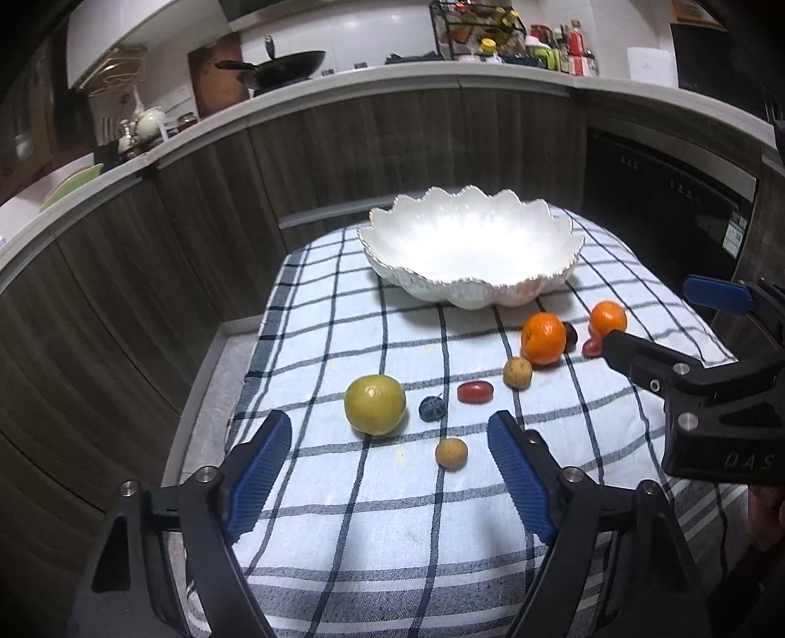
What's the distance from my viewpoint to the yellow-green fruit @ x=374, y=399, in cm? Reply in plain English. The yellow-green fruit @ x=374, y=399 has a depth from the camera of 20.7 cm.
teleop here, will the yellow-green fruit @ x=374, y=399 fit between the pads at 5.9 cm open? Yes
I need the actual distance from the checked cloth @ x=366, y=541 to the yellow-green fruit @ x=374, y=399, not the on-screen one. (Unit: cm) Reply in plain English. As the crow flies, the checked cloth @ x=366, y=541 to the yellow-green fruit @ x=374, y=399 is 10.0 cm.
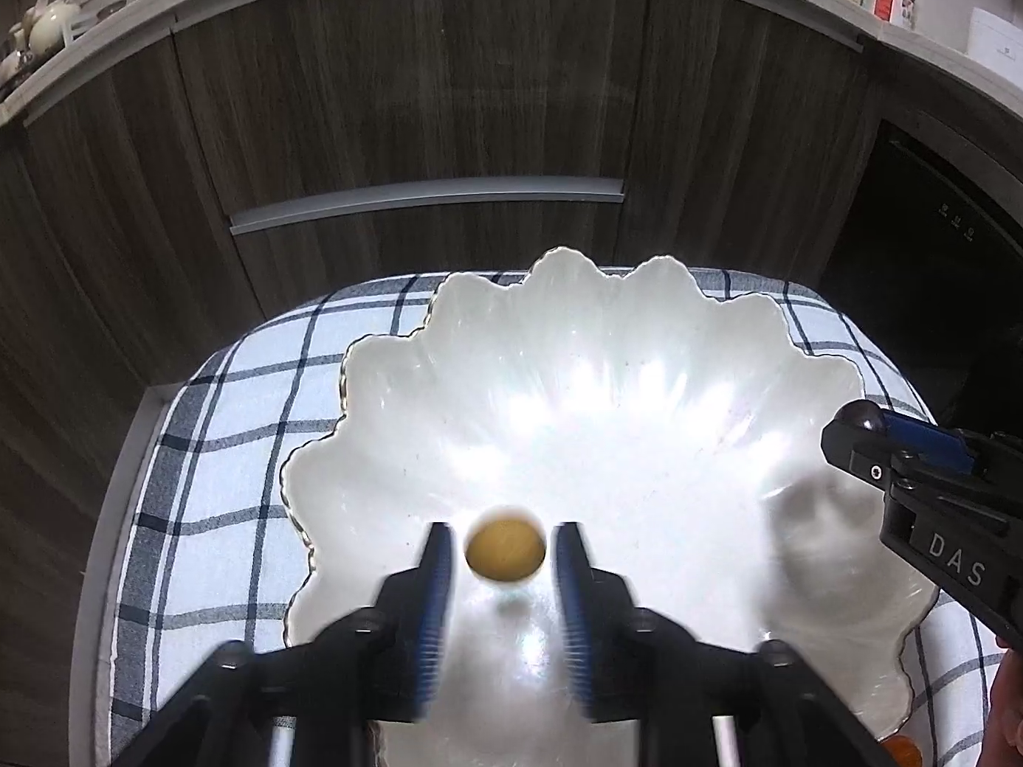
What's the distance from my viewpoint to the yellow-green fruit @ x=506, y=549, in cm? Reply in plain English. The yellow-green fruit @ x=506, y=549 has a depth from the camera of 10.9 cm.
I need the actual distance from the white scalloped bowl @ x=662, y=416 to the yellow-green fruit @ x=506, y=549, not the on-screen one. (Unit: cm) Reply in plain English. As the crow flies, the white scalloped bowl @ x=662, y=416 to the yellow-green fruit @ x=506, y=549 is 16.5 cm.
